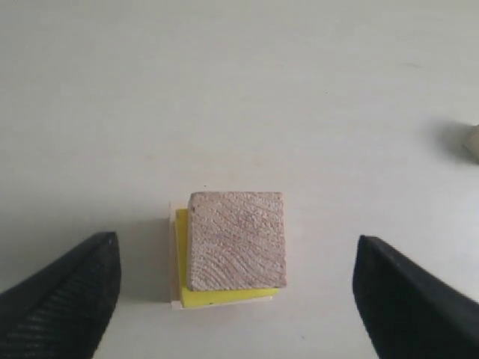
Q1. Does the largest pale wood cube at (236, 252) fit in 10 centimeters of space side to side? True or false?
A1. true

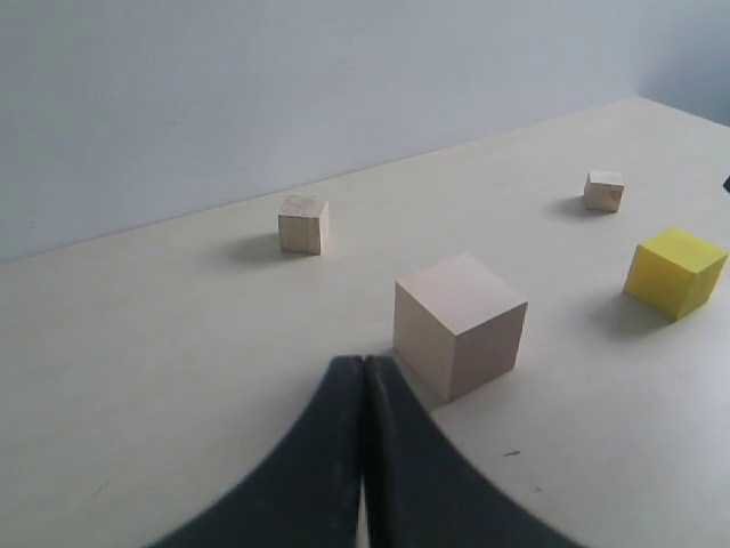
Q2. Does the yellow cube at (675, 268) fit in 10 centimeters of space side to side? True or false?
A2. true

